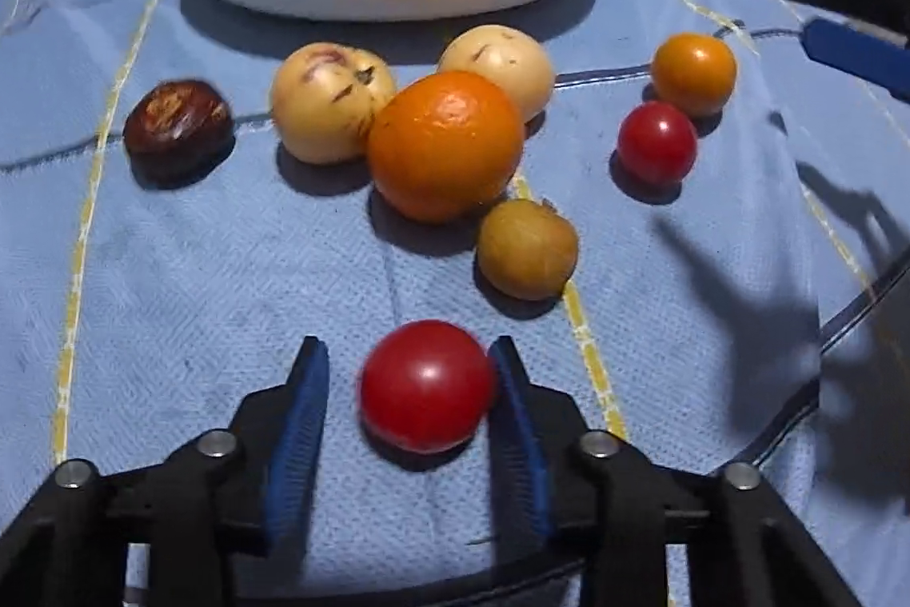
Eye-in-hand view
<question>width of the small brown fruit at x=526, y=249? Use centimetres. Digits only.</question>
<answer>2.8</answer>
<question>I want to know how far the red tomato is from the camera. Use centimetres. Digits only.</question>
<answer>14.7</answer>
<question>What's the camera depth reading for the small brown fruit at x=526, y=249? Use centimetres. Digits only.</question>
<answer>12.4</answer>
<question>Tell me the distance from the viewpoint to the dark brown fruit at x=178, y=121. Use centimetres. Digits only.</question>
<answer>15.4</answer>
